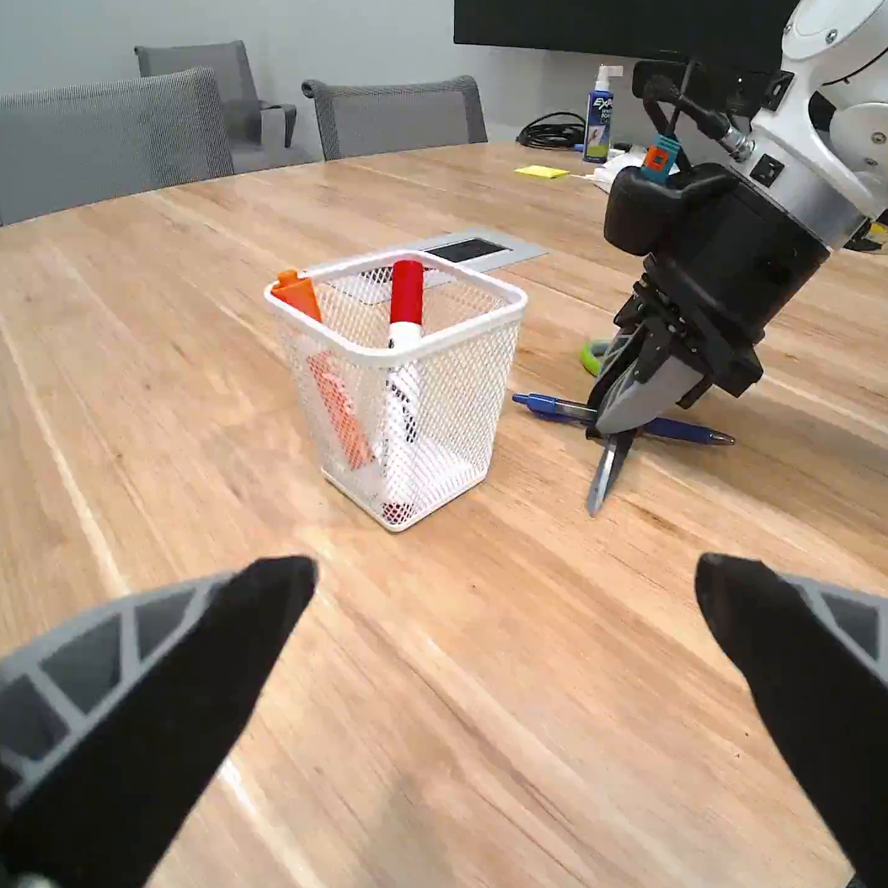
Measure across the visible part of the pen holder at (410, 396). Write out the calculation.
True size ≈ 13.8 cm
Edge pixels: (381, 252), (459, 496)
Size in pixels = √((459 − 381)² + (496 − 252)²) = 256 px
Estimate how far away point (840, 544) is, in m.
0.308
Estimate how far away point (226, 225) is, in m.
0.723
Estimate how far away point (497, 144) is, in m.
1.338
